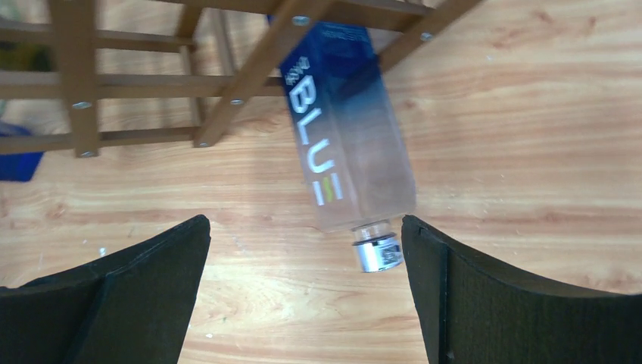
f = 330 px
### If this image were projected onto a see-through screen, is the rack near (74, 85) on the left or right for viewers behind the screen?
right

### Which border of the image, right or left, is nearer to the rack near (74, 85)?
left

